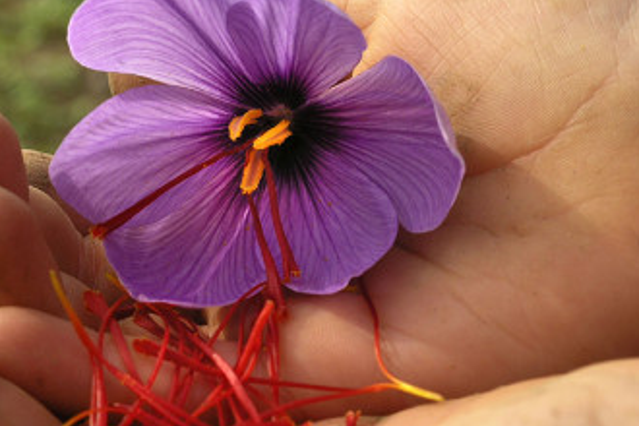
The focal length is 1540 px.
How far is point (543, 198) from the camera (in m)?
0.226
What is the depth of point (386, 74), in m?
0.214
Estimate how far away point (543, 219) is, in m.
0.225
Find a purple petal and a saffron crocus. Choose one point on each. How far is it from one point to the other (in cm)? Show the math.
Purple petal: at (138, 150), depth: about 23.0 cm
Saffron crocus: at (248, 144), depth: about 23.1 cm
Gap across the image: about 1.6 cm
Depth gap = 23.1 - 23.0 = 0.1 cm
Straight-line distance = sqrt(gap across the image^2 + depth gap^2) = sqrt(1.6^2 + 0.1^2) = 1.6 cm
